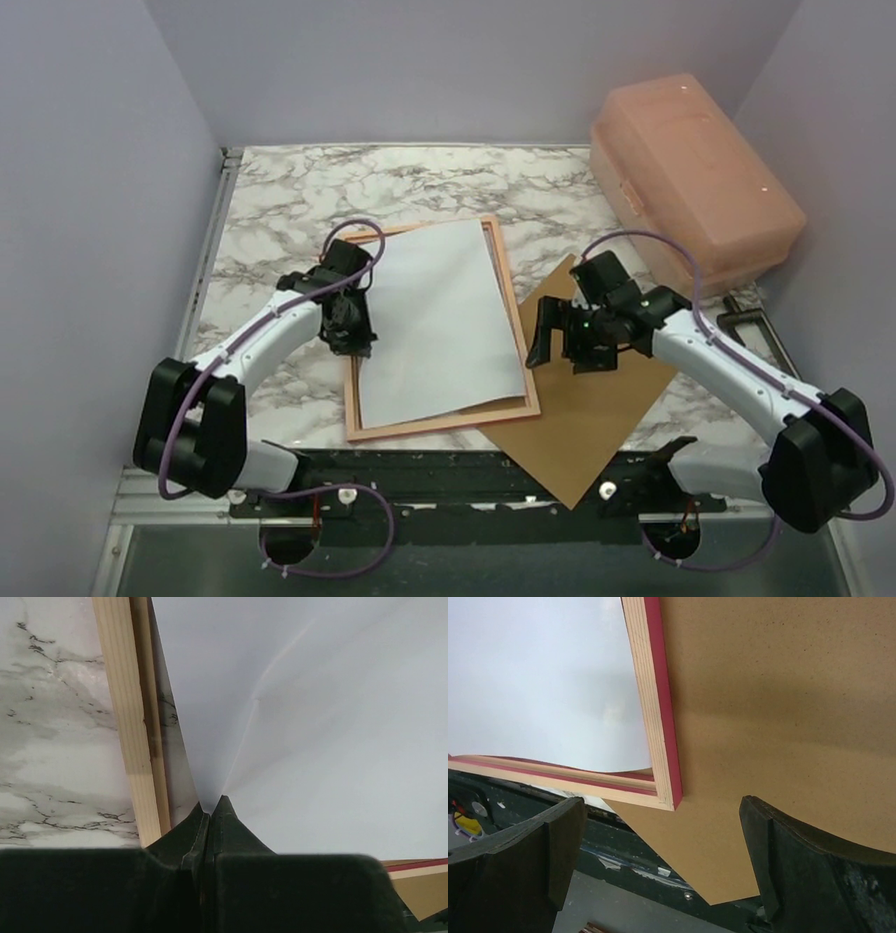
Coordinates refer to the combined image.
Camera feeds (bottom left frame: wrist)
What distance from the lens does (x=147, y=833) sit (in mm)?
202

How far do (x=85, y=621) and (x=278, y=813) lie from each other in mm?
179

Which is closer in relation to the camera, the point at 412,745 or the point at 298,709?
the point at 298,709

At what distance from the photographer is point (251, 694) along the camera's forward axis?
0.169 m

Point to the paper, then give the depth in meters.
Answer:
[320,720], 0.186 meters

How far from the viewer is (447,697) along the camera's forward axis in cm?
19.2

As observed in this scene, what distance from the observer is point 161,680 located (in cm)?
15.5

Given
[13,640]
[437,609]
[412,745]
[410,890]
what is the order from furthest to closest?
[410,890], [412,745], [437,609], [13,640]

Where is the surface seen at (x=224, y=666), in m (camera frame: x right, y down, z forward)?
(0.000, -0.055, 0.157)

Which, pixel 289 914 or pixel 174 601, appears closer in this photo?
pixel 289 914

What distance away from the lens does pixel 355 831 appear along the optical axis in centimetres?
26.0

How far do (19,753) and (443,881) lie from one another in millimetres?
453

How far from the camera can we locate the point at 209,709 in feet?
0.556

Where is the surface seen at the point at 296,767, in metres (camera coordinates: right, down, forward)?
(0.053, 0.002, 0.206)

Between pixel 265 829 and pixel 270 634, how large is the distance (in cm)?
15.0

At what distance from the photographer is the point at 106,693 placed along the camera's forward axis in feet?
0.503

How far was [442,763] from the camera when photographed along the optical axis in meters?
0.229

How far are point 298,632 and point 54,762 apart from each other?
15.9 cm
